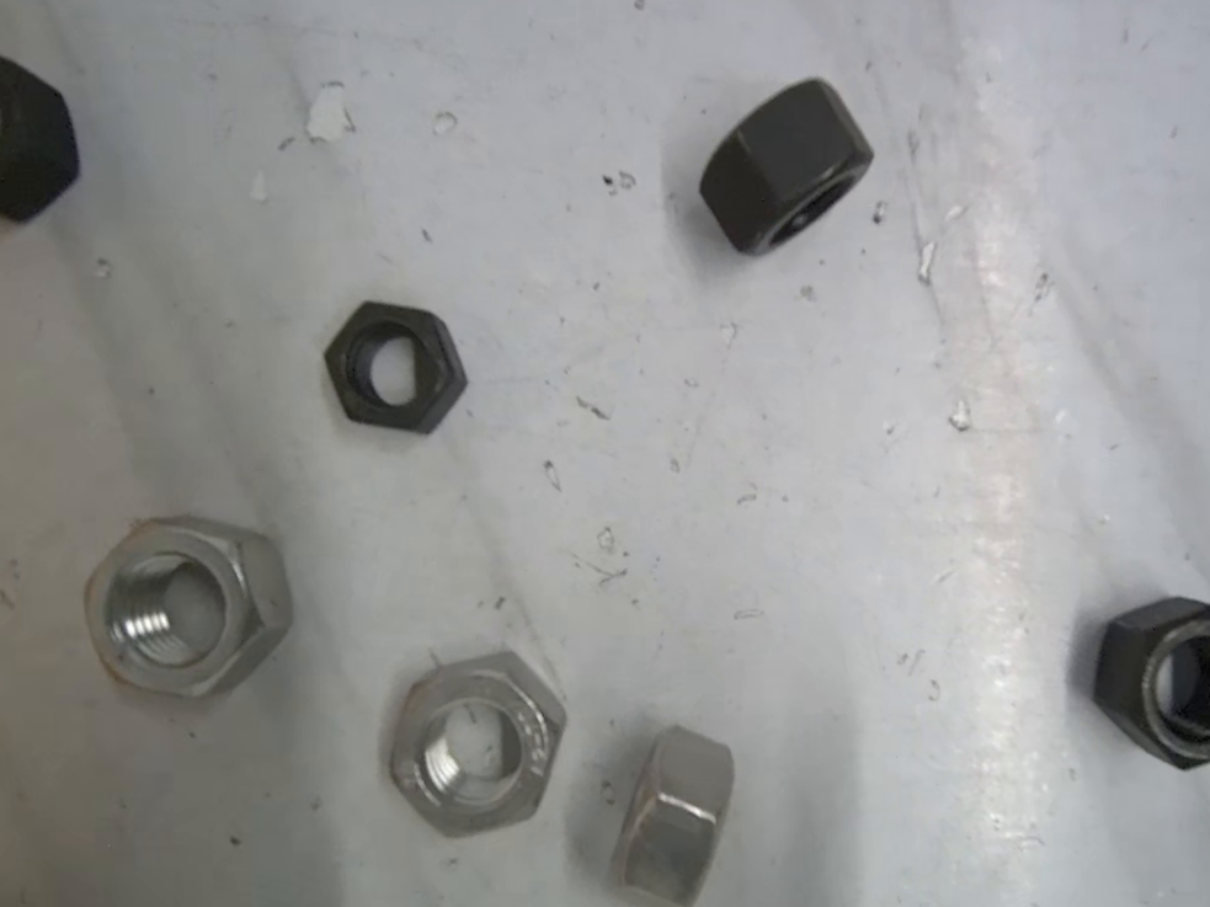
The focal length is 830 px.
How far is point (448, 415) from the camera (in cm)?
13.4
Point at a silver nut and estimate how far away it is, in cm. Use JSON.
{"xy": [188, 596], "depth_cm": 13.0}
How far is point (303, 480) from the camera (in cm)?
13.2
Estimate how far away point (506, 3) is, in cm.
13.3
